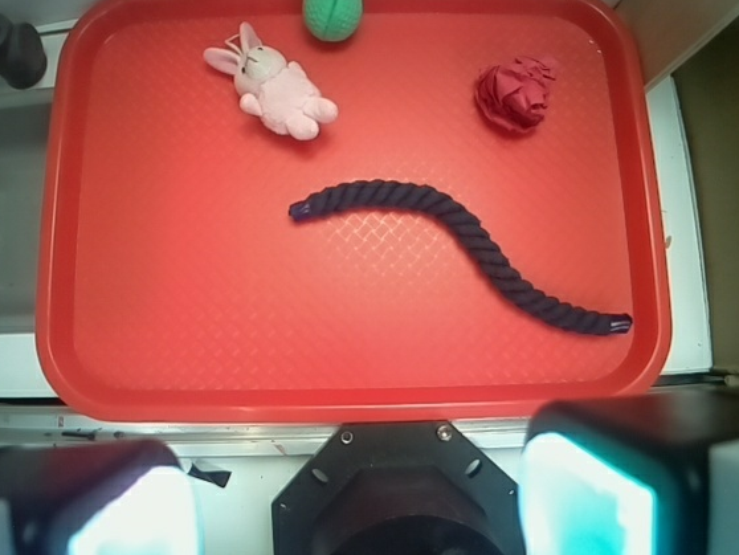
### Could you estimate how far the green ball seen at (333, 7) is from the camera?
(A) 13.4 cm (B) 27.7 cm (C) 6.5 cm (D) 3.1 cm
(B) 27.7 cm

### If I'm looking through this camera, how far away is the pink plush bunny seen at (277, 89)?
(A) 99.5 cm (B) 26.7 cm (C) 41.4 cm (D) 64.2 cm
(B) 26.7 cm

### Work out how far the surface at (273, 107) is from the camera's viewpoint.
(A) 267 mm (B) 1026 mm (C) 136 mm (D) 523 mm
(A) 267 mm

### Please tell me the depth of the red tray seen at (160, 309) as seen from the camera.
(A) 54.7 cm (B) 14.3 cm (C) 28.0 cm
(C) 28.0 cm

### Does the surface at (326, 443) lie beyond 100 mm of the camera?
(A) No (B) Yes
(B) Yes

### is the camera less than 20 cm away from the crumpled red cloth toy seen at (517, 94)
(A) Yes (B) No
(B) No

